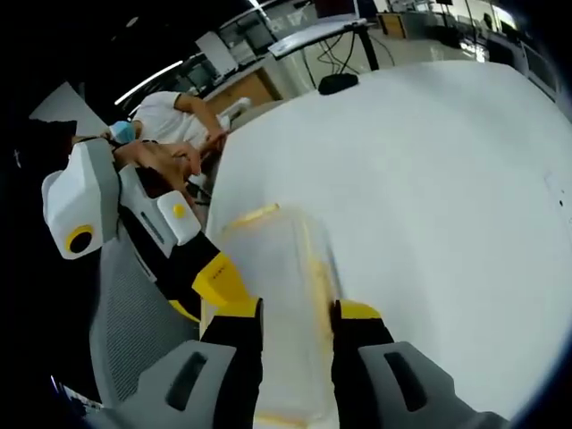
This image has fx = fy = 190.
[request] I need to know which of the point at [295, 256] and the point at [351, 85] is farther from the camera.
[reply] the point at [351, 85]
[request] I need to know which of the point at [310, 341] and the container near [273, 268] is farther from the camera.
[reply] the container near [273, 268]
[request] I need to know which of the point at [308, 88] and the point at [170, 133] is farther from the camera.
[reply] the point at [308, 88]
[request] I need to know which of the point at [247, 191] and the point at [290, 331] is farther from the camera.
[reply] the point at [247, 191]
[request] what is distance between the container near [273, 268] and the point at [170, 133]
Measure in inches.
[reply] about 31.1 inches
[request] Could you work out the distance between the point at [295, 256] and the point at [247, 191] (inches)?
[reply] about 6.2 inches
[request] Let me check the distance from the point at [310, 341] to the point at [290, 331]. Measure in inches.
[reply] about 1.0 inches
